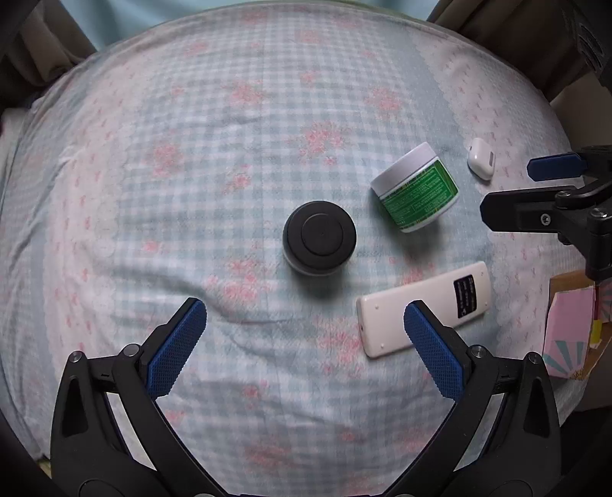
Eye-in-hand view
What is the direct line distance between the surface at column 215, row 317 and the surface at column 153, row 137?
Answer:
21.4 cm
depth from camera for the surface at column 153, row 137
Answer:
21.6 cm
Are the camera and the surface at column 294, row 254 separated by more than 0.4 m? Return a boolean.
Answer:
False
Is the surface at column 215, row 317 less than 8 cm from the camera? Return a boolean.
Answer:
False
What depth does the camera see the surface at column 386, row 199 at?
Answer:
19.1 cm
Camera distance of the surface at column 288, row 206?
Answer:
21.1 cm
